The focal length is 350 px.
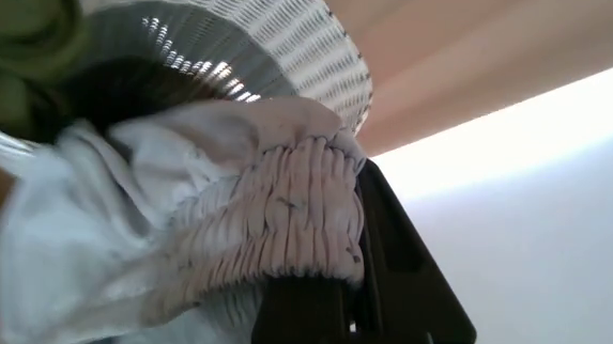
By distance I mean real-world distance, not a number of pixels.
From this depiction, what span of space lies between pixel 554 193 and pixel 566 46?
27.8cm

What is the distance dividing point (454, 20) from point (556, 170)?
1.116 feet

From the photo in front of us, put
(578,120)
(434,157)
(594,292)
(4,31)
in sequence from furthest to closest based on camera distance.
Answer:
1. (434,157)
2. (578,120)
3. (594,292)
4. (4,31)

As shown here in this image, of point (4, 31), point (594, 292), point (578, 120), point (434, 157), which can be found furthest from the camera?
point (434, 157)

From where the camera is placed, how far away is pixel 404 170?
0.953m

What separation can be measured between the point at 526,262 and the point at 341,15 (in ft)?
1.887

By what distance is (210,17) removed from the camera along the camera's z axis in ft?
1.824

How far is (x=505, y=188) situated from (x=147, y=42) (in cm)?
71.4

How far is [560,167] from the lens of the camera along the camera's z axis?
634 mm

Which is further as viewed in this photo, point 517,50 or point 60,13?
point 517,50

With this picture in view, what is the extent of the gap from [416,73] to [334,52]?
0.277m

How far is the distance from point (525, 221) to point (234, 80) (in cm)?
60.8

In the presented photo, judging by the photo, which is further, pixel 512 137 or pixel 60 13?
pixel 512 137

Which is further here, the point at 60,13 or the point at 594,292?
the point at 594,292

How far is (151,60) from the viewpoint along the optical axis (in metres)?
0.591

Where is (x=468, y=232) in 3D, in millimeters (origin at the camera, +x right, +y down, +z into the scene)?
(337, 126, 712)

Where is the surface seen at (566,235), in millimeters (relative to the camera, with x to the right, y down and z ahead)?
(442, 108, 573)

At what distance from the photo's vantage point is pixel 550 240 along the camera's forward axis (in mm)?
587

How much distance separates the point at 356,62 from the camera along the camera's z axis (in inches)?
22.79

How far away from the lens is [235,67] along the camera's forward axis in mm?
654

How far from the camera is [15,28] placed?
0.906ft

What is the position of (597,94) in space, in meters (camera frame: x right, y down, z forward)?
(0.561, -0.149, 0.653)

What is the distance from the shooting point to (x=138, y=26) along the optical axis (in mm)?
519
